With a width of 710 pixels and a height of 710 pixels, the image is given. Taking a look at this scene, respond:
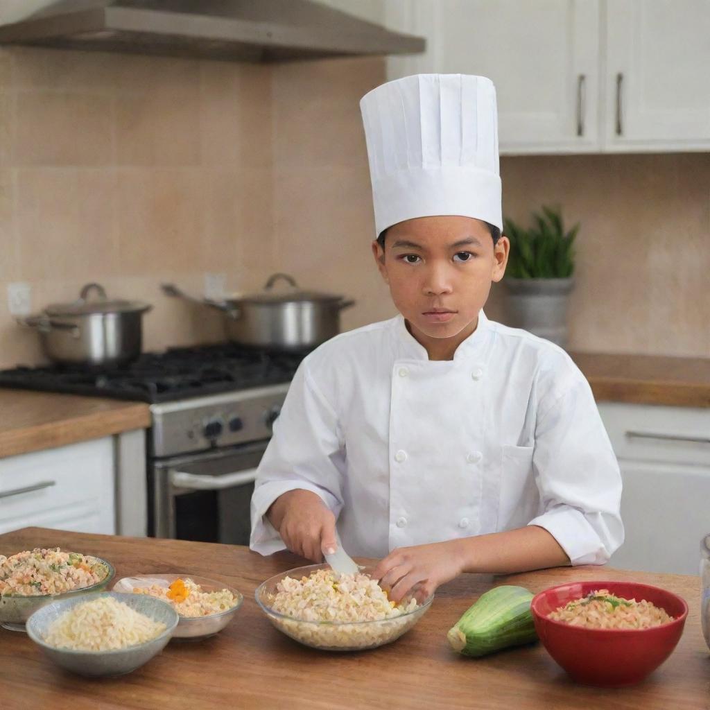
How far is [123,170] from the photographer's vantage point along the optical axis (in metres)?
3.21

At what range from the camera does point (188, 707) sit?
101 cm

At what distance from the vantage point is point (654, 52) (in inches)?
107

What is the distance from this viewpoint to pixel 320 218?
3.62 metres

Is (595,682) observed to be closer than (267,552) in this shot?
Yes

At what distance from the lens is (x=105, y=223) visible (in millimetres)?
3160

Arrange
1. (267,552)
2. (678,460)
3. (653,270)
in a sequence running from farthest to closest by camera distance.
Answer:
(653,270)
(678,460)
(267,552)

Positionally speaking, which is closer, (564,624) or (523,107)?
(564,624)

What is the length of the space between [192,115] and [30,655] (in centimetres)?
251

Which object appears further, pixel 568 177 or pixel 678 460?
pixel 568 177

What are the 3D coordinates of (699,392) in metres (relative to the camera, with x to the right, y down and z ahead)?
(0.81, 0.09, 2.59)

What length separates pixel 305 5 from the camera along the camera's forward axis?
3.15m

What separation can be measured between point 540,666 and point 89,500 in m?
1.54

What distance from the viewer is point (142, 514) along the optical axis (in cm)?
253

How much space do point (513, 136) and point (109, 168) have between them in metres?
1.15

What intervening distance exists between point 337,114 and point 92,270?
96 centimetres

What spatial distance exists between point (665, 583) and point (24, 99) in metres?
2.23

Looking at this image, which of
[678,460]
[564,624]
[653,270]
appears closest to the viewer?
[564,624]

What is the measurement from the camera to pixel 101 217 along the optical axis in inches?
124

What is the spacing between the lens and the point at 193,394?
2605 millimetres

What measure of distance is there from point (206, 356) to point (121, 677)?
83.9 inches

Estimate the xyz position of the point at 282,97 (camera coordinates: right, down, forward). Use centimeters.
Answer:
(-24, -85, 366)

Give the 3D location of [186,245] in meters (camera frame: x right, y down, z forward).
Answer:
(-0.52, -0.34, 3.42)
